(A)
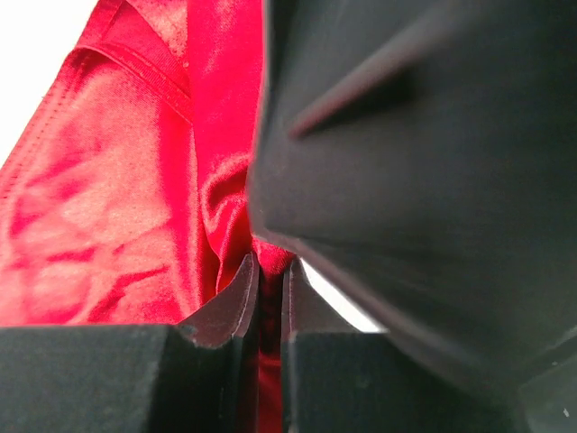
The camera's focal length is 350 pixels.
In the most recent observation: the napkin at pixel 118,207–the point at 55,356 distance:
14 cm
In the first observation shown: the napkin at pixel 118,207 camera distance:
16 cm
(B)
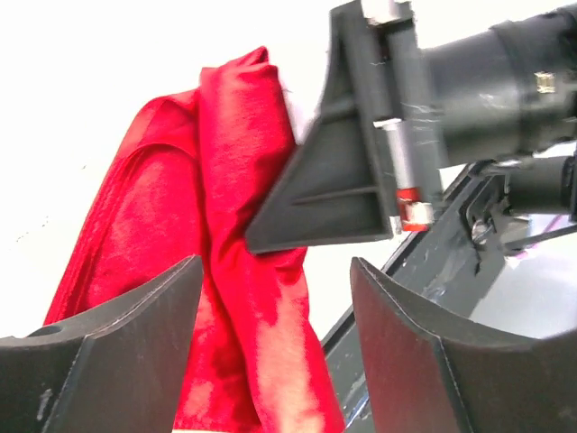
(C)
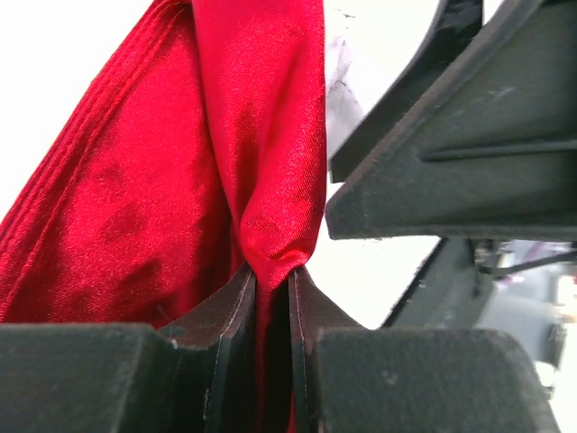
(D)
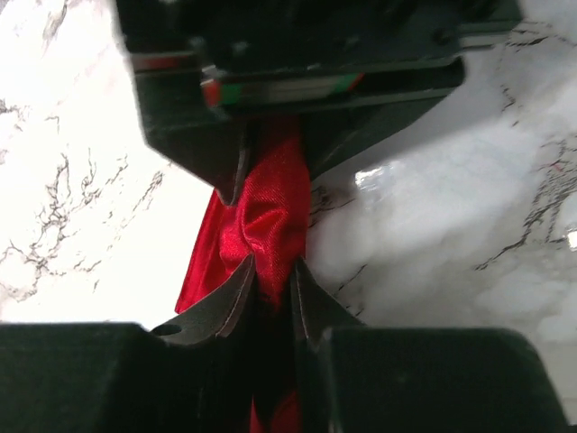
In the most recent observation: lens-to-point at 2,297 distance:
28 cm
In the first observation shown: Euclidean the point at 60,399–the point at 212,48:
13 cm
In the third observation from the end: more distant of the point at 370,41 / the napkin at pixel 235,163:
The napkin at pixel 235,163
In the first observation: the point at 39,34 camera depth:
15 cm
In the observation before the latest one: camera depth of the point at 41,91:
10 cm
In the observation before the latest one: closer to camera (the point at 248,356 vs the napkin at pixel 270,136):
The point at 248,356
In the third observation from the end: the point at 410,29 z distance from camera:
13 cm
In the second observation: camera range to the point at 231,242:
20 cm
